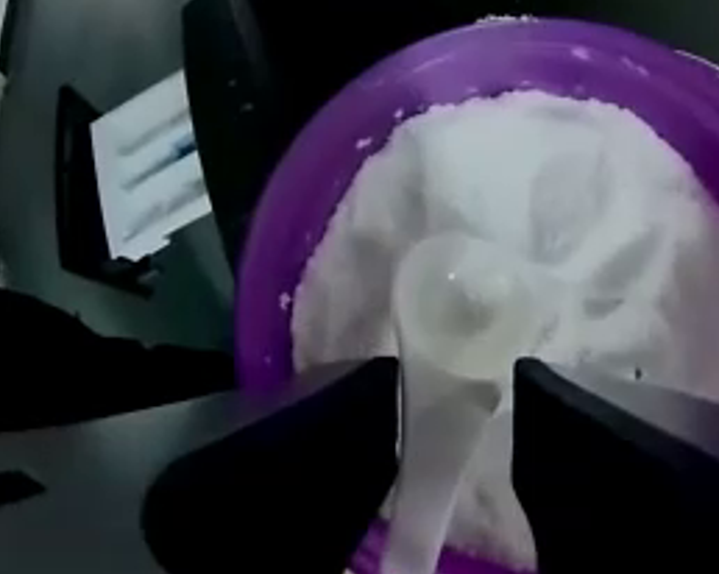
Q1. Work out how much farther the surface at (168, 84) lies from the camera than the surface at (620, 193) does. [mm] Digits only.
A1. 270

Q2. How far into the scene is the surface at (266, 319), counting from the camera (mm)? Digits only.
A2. 123

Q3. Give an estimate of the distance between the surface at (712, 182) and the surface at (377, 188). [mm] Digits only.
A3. 117

